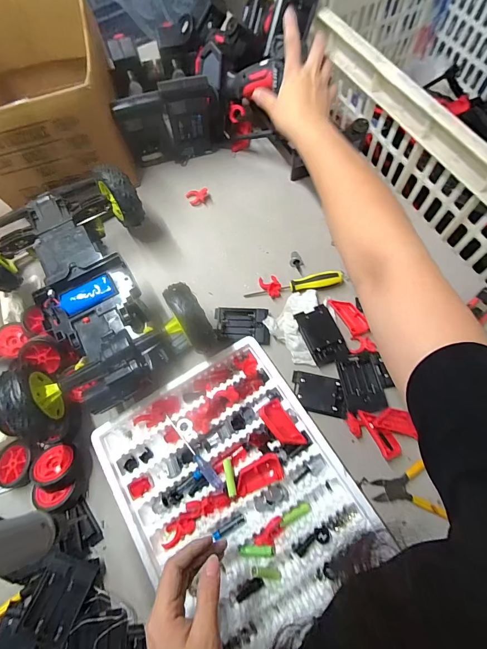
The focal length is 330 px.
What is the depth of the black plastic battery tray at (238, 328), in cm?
49.8
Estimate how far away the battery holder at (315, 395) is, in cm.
45.9
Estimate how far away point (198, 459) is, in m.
0.411
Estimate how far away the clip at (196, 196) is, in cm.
59.2
